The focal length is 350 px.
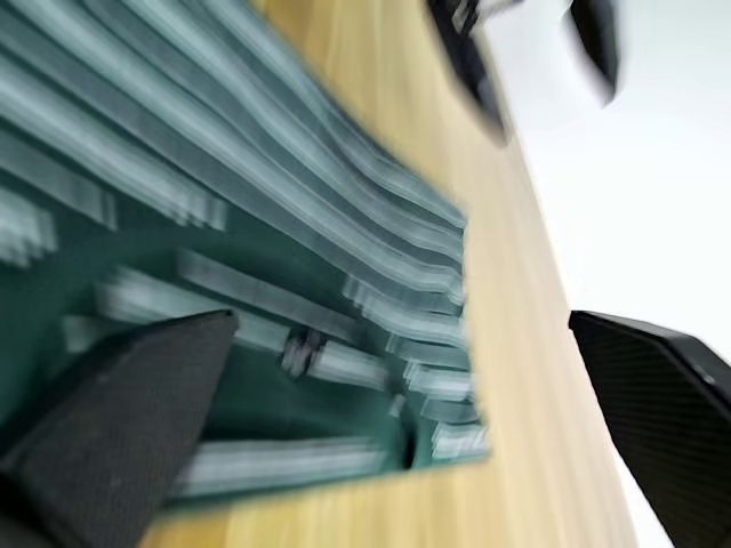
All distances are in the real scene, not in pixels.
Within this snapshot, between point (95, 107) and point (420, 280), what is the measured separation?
0.653 feet

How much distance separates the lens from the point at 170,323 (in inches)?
2.87

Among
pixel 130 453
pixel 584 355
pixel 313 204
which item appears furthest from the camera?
pixel 313 204

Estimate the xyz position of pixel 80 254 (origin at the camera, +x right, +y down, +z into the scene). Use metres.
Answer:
(-0.094, -0.014, 0.111)

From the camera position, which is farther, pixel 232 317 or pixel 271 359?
pixel 271 359

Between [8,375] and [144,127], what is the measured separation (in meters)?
0.10

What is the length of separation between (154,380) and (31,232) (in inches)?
3.10

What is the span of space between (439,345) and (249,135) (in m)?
0.17

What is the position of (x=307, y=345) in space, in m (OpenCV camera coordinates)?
(-0.030, 0.022, 0.158)

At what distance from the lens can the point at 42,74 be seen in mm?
118

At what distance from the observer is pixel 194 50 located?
6.43 inches

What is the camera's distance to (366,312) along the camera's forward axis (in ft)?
0.65

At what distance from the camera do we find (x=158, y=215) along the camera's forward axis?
0.428ft

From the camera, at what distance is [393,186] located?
271 mm

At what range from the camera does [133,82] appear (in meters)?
0.14

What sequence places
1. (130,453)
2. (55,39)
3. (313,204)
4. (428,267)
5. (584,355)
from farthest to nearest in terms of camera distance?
(428,267), (313,204), (55,39), (584,355), (130,453)

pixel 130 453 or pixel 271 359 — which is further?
pixel 271 359

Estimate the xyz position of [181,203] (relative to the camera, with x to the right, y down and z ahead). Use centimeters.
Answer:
(-7.6, -3.7, 13.7)

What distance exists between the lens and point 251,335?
139 mm

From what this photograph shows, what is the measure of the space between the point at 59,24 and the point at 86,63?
0.02 meters

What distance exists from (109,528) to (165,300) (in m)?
0.08

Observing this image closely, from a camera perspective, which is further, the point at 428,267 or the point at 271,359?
the point at 428,267

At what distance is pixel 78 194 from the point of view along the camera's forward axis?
0.12 metres
